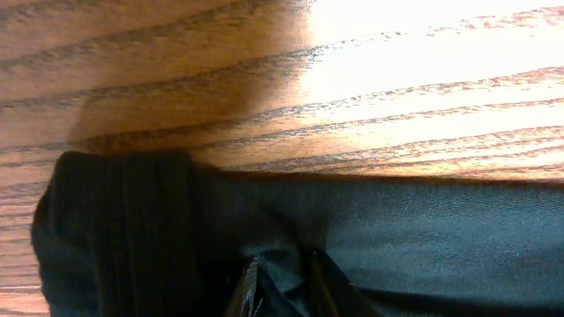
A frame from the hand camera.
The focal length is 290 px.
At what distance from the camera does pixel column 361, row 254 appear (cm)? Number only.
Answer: 10.0
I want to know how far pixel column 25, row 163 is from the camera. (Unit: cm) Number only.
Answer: 7.5
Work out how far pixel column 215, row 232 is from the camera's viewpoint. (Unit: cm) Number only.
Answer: 8.7
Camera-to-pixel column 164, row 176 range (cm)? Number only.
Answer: 7.7
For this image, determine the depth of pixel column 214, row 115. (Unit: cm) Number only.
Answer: 7.3
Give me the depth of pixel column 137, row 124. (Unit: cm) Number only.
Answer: 7.2
